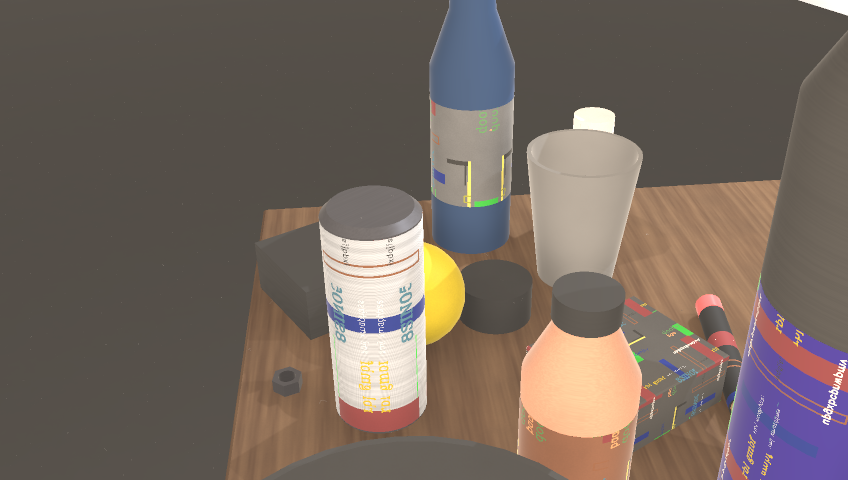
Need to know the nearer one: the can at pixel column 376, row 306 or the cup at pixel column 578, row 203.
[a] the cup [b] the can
[b] the can
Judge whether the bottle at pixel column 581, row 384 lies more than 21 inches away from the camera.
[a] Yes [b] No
[b] No
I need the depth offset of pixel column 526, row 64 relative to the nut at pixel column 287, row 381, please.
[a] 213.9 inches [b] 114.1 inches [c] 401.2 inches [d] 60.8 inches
[b] 114.1 inches
